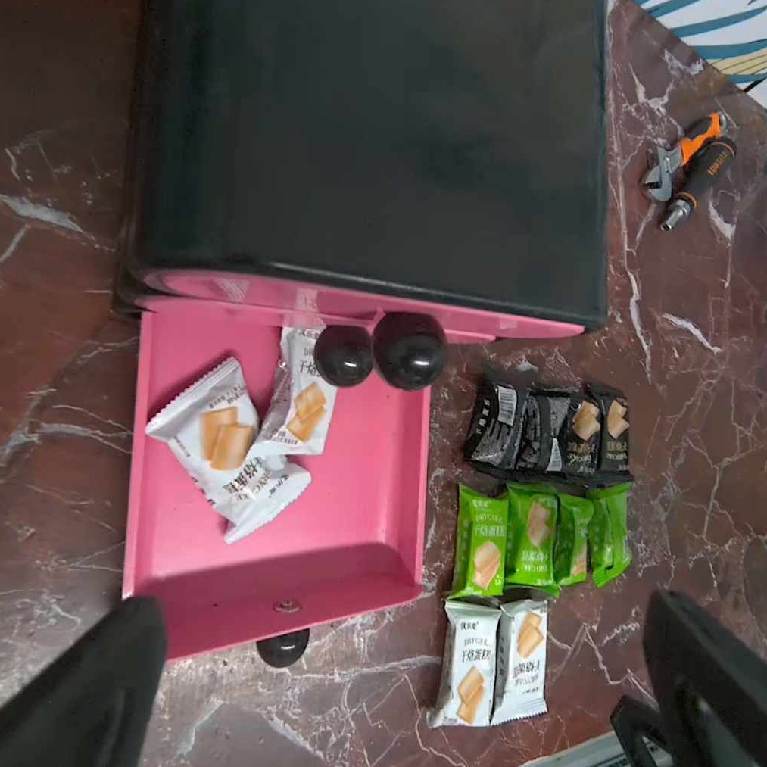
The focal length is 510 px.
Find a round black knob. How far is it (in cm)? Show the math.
Position in the image: (412, 355)
Edge pixels: (373, 351), (447, 351)
Apparent size = 447 - 373 = 74 px
True size ~ 2.8 cm
Depth = focal length * true size / apparent size = 510 * 2.8 / 74 = 19.3 cm
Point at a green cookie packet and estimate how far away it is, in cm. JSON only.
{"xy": [609, 522], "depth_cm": 45.9}
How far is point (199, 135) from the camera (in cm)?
14.1
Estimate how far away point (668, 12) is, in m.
0.591
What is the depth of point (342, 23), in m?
0.163
